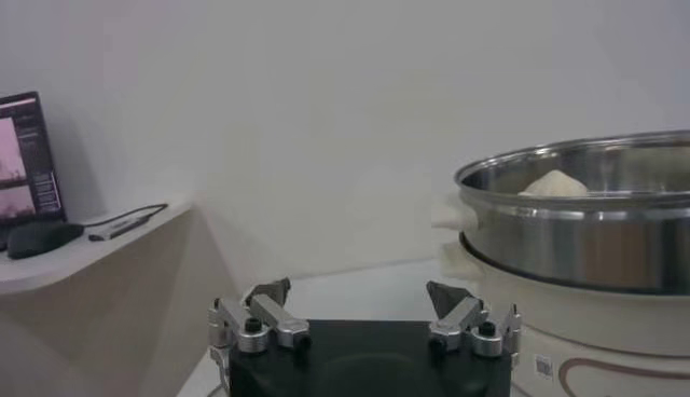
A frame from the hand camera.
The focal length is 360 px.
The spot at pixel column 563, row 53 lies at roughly 60 centimetres from the camera.
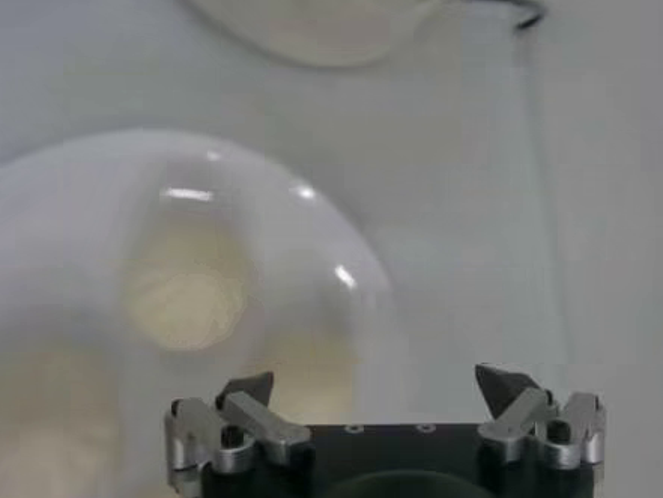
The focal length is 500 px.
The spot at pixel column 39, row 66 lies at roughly 31 centimetres from the camera.
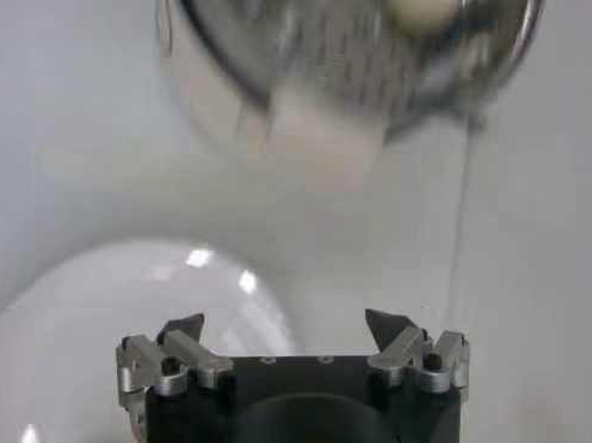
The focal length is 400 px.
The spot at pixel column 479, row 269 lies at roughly 53 centimetres from the camera.
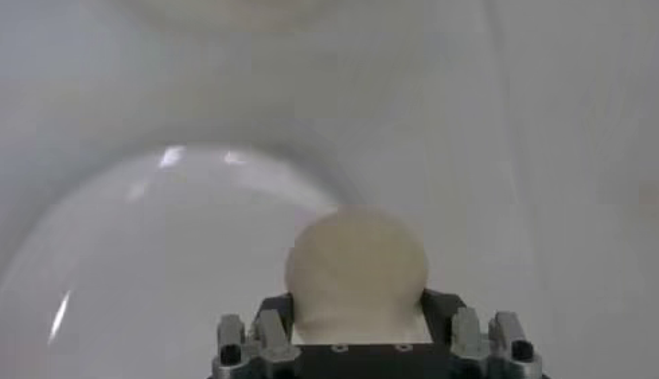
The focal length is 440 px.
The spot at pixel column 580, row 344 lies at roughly 48 centimetres from the camera.
